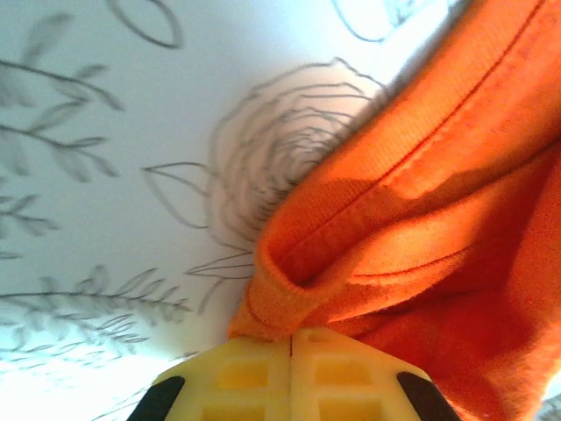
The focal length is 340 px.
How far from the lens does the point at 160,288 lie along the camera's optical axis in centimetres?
6.8

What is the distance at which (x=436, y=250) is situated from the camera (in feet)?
0.273

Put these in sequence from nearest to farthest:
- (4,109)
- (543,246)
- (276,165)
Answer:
1. (4,109)
2. (276,165)
3. (543,246)

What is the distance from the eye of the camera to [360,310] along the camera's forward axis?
0.287 ft

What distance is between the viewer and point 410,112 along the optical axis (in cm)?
6.2

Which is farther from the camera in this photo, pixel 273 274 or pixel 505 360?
pixel 505 360

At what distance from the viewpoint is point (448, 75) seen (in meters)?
0.060

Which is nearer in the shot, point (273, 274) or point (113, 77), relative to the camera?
point (113, 77)

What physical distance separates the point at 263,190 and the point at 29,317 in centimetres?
4.7

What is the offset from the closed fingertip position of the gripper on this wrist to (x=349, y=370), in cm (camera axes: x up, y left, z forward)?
(0.1, -1.2, -2.3)

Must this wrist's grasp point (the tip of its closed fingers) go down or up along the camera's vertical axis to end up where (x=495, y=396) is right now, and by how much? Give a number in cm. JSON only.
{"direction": "down", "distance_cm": 1.8}

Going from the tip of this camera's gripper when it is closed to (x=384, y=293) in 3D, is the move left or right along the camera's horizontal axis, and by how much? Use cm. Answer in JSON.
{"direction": "right", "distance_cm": 2.4}

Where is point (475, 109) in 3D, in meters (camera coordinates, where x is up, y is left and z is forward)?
(0.020, -0.037, 0.065)

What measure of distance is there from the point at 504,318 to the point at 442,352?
0.020 m

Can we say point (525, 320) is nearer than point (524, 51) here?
No

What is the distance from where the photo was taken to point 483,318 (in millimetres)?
97

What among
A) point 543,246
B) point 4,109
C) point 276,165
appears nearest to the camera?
point 4,109

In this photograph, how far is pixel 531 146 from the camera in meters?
0.075

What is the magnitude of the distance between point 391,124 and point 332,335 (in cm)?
4.9

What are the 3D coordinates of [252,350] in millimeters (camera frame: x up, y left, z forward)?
(-30, 7, 73)

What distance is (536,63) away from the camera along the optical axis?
0.063 meters

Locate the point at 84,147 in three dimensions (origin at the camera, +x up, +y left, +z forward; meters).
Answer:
(0.009, 0.027, 0.046)

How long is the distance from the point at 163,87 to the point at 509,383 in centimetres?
11.2

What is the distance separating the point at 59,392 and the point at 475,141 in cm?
10.5

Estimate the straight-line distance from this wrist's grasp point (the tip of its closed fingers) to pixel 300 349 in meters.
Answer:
0.022

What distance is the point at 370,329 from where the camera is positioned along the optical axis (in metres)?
0.100
